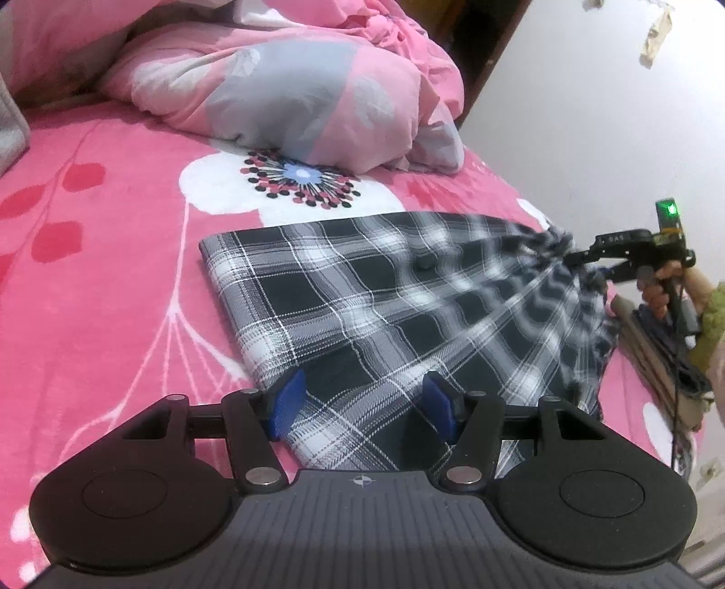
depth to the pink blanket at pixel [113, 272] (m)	0.17
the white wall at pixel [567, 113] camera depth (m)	1.19
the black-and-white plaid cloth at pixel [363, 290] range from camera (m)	0.21
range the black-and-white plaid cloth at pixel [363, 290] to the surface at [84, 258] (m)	0.19
